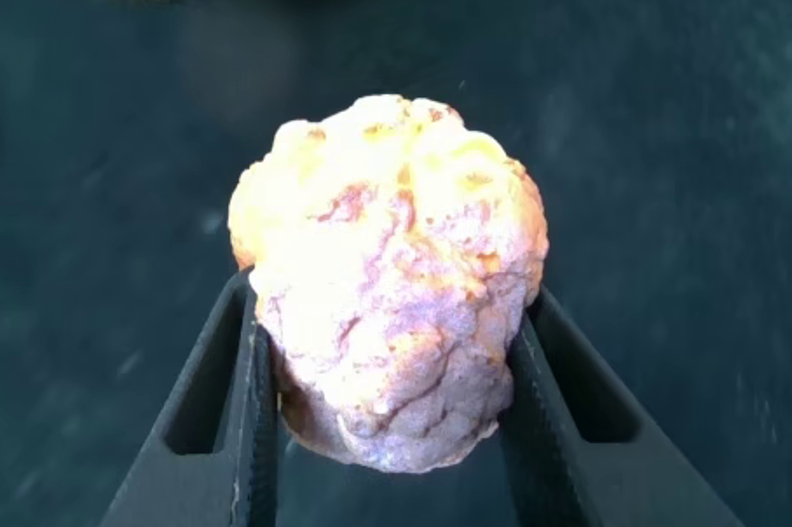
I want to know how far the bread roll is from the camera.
89 mm
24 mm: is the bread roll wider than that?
Yes
